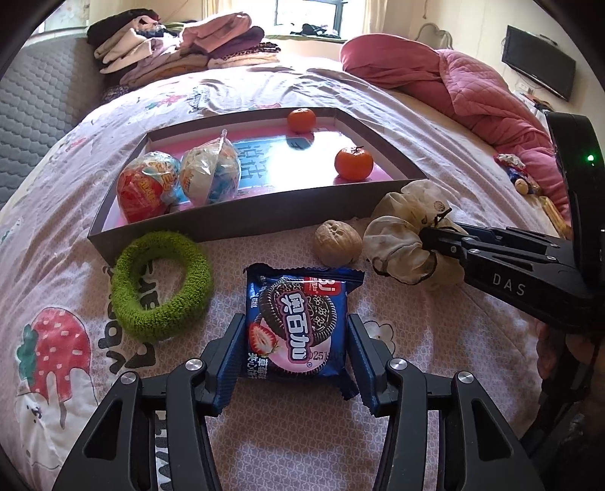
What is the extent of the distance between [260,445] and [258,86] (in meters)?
0.667

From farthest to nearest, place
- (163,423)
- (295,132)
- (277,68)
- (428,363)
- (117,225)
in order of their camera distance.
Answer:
(277,68) → (295,132) → (117,225) → (428,363) → (163,423)

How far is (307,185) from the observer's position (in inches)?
8.42

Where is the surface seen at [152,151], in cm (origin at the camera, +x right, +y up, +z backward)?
(-21.5, 15.8, -26.6)

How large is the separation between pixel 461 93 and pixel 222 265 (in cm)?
75.2

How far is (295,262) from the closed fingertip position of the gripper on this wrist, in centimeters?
4.3

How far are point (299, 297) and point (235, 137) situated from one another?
26.7 cm

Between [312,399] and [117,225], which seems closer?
[312,399]

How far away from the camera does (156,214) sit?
0.170 meters

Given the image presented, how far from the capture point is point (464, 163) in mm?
284

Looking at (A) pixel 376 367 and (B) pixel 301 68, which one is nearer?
(A) pixel 376 367

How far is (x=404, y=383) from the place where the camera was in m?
0.065

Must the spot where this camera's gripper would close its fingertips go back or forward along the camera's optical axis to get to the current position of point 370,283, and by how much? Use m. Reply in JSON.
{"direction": "forward", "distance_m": 0.021}

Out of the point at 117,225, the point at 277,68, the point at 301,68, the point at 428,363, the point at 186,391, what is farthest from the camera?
the point at 301,68

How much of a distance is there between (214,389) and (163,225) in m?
0.120

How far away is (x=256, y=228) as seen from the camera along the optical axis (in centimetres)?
17.3

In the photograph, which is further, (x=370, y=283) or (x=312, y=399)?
(x=370, y=283)

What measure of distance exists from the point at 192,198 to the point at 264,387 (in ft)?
0.431

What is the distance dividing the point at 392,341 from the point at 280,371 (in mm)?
74

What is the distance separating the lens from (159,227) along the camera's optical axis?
14.1 centimetres

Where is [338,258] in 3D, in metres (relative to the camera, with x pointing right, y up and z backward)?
(0.025, 0.000, -0.147)

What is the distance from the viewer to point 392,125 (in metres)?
0.361

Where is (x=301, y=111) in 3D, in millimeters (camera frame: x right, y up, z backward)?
(4, 207, -279)

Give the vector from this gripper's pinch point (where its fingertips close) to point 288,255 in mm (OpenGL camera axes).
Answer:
(-7, 38, -32)

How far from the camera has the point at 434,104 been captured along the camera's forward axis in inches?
22.19

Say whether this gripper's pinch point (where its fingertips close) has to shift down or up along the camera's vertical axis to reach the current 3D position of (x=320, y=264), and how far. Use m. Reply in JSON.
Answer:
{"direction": "up", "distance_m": 0.031}

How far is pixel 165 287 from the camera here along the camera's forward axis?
0.140 m
